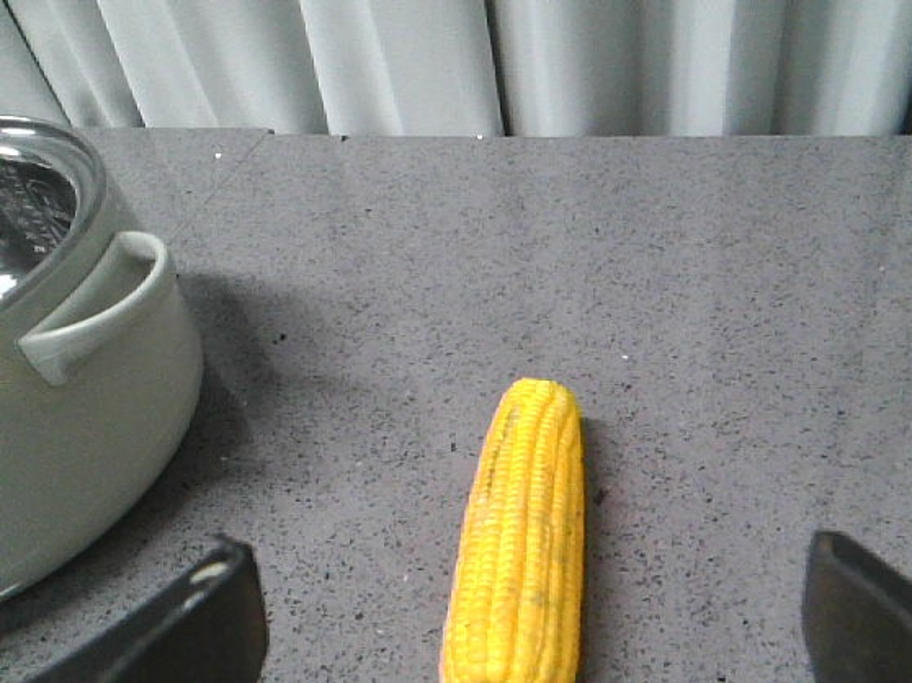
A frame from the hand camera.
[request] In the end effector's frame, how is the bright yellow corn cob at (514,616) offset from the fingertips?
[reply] Left 0.4 centimeters; down 10.6 centimeters; forward 13.3 centimeters
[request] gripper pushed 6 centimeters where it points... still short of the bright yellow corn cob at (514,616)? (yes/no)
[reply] Yes
